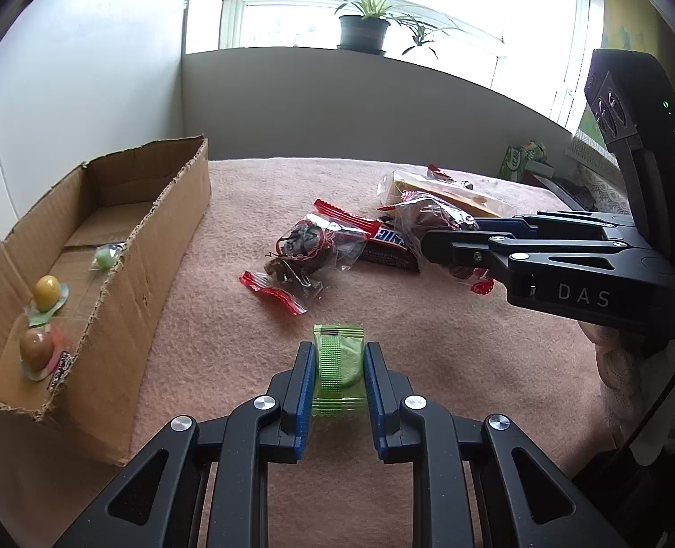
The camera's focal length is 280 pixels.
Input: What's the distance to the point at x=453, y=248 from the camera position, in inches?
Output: Roughly 5.2 inches.
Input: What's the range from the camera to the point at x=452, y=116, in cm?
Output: Looks like 74.4 centimetres.
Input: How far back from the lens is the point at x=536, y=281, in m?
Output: Maybe 0.078 metres.
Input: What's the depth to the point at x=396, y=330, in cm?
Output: Maybe 16.2 centimetres.
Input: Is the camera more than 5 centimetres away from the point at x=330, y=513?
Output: Yes
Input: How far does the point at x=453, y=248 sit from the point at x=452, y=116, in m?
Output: Estimated: 0.856 metres.
